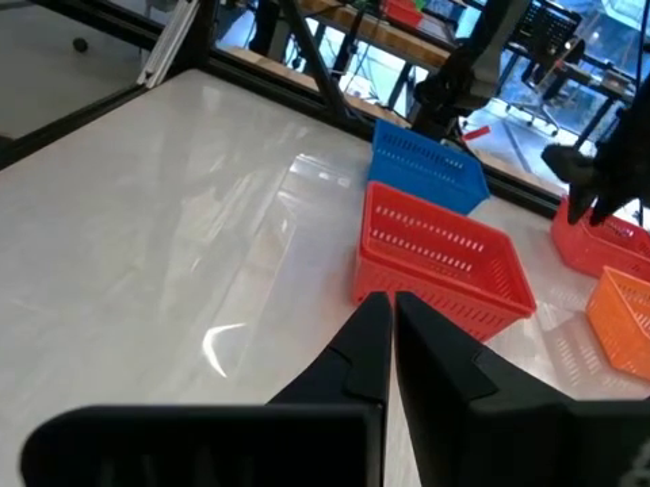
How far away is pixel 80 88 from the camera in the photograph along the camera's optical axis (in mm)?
2273

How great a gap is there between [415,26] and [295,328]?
179.1 cm

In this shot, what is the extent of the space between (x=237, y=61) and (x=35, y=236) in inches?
18.33

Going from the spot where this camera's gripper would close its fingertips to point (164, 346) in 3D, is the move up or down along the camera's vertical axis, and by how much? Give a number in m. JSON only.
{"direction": "down", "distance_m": 0.048}

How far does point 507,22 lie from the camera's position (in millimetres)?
540

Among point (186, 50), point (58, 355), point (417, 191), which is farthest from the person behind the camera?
point (186, 50)

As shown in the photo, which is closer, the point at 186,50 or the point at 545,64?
the point at 186,50

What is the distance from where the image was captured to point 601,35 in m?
3.796

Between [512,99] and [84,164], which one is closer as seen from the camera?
[84,164]

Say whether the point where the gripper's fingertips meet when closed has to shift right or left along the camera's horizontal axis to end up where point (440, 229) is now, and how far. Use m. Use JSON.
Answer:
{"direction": "right", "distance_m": 0.099}

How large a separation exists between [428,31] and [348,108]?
140.4cm

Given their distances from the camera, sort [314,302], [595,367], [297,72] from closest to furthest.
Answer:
[314,302]
[595,367]
[297,72]

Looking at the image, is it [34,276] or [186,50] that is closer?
[34,276]

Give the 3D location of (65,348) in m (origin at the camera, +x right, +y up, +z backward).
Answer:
(-0.150, -0.061, -0.267)

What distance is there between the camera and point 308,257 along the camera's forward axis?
40.7 cm

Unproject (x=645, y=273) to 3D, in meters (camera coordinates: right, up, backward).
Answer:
(0.429, -0.041, -0.554)

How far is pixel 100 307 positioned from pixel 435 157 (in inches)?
18.88

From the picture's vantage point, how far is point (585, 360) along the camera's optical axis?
425 millimetres

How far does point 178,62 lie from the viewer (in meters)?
0.631

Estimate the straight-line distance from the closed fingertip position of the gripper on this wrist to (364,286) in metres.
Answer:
0.260

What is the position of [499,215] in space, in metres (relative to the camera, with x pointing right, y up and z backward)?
(0.256, 0.041, -0.629)

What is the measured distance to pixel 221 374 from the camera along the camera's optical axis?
0.286m

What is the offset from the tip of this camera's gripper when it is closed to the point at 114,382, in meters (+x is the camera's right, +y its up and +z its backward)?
(-0.138, -0.061, -0.152)

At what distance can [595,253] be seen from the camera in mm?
554

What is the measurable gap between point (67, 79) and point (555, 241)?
8.134 ft

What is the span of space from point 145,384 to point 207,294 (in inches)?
3.34

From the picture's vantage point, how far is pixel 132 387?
26.1 cm
